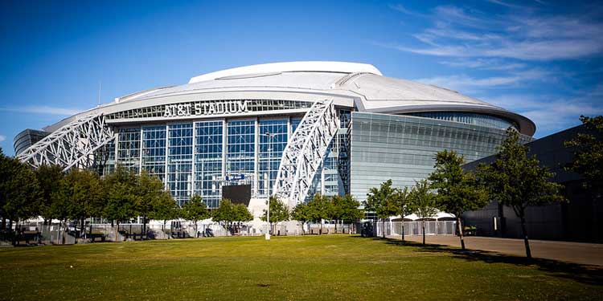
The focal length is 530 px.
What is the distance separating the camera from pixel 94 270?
950 inches

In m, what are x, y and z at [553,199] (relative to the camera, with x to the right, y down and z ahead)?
(13.06, 2.54, 27.28)

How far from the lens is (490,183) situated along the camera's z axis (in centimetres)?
2964

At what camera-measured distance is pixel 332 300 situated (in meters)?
14.6

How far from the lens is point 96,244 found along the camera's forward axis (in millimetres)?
53625

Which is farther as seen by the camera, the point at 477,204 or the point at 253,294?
the point at 477,204

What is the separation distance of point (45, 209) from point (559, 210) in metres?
54.6

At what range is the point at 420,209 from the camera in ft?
163

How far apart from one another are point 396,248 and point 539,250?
9.90 metres

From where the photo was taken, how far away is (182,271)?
918 inches

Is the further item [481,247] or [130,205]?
[130,205]

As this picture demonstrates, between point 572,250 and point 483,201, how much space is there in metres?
6.30

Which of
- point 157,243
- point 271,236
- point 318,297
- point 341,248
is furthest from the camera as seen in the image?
point 271,236

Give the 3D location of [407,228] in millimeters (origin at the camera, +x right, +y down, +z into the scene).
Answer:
(14599, 10769, 72688)

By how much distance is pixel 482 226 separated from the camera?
66.0 metres

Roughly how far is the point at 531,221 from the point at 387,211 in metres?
14.4

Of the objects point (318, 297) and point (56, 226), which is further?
point (56, 226)

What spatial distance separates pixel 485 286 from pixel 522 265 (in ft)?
27.8

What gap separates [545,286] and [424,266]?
311 inches

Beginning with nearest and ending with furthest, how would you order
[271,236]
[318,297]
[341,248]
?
[318,297] < [341,248] < [271,236]

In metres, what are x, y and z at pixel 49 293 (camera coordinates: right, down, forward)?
(-7.75, 4.40, 16.19)

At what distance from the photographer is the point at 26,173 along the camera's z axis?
6044cm

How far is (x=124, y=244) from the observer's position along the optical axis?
175ft
